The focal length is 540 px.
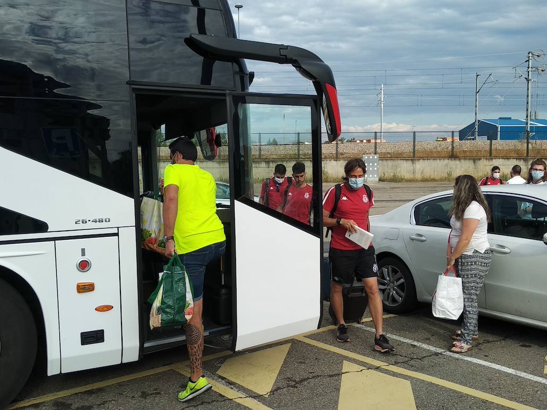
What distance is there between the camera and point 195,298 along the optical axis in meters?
4.14

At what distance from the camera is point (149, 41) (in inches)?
159

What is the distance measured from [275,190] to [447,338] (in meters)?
2.50

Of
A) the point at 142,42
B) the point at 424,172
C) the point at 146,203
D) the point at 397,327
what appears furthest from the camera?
the point at 424,172

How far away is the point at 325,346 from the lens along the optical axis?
5.32 metres

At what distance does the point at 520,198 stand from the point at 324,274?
213 cm

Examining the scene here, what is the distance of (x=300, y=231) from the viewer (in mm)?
4675

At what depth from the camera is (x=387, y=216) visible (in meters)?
6.71

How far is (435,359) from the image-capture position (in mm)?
4913

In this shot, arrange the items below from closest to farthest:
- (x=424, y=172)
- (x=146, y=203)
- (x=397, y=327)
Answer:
(x=146, y=203), (x=397, y=327), (x=424, y=172)

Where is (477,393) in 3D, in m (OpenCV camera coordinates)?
(1.59, 1.47, 4.17)

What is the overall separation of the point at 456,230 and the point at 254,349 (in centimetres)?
226

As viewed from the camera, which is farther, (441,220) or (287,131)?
(441,220)

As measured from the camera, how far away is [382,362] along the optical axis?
15.9 ft

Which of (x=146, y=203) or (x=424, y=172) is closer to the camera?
(x=146, y=203)

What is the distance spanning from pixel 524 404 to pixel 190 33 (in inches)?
149

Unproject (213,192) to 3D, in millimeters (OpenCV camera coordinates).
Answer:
(-474, -97, 4232)

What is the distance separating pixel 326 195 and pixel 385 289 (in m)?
1.86

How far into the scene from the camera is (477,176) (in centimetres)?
3286

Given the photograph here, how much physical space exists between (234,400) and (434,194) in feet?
12.0

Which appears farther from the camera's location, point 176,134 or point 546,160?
point 546,160

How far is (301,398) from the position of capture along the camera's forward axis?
4.11 meters

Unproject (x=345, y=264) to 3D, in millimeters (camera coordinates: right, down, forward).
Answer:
(698, 584, 5216)
